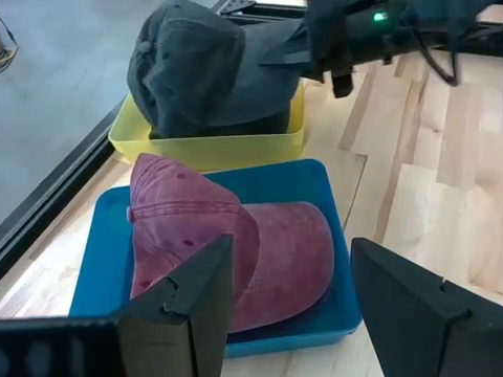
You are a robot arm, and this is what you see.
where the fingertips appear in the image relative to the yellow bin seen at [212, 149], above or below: below
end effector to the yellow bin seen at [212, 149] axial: 323 mm
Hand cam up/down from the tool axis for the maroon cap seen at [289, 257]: down
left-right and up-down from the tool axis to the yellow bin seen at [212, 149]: 79 mm left and 40 mm down
